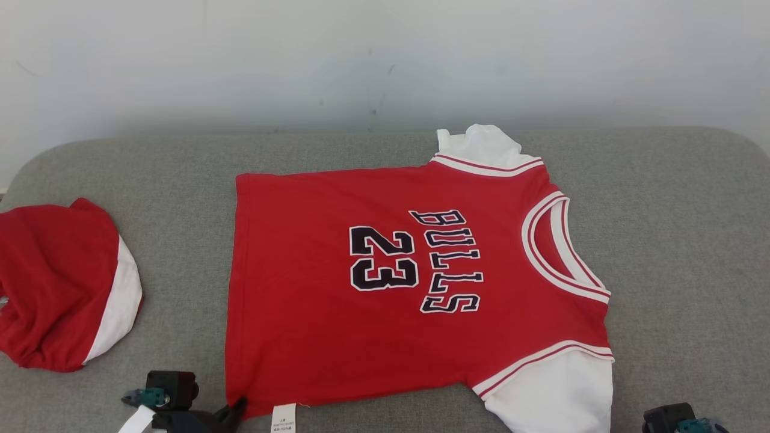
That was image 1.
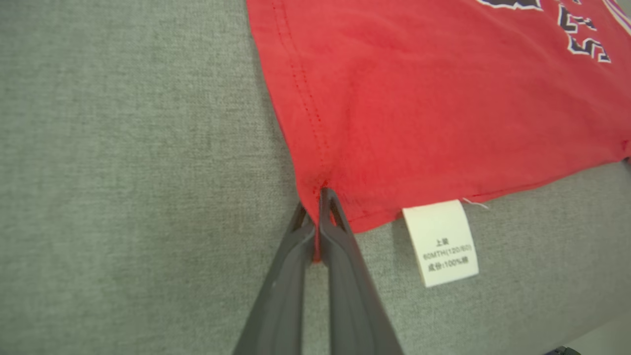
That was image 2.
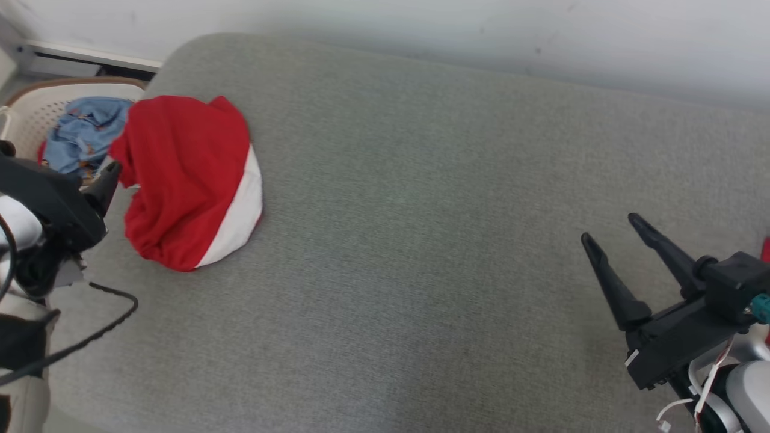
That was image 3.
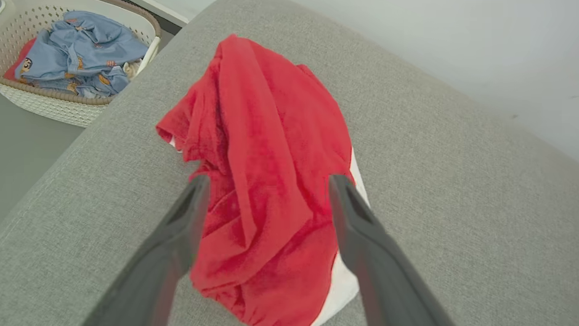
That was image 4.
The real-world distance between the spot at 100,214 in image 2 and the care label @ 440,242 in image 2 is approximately 124mm.
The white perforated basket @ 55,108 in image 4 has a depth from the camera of 466mm.
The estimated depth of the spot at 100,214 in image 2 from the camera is 79mm.
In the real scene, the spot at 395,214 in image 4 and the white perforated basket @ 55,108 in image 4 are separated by 540mm, point to point.
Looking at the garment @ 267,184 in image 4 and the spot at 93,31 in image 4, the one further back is the spot at 93,31 in image 4.
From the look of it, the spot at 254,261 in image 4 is 182mm from the camera.
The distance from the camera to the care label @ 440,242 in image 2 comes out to 94mm.
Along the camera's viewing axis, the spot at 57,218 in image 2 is 76mm out.
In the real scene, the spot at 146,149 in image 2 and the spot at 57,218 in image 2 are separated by 36mm, point to point.
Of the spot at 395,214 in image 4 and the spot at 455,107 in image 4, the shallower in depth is the spot at 395,214 in image 4.
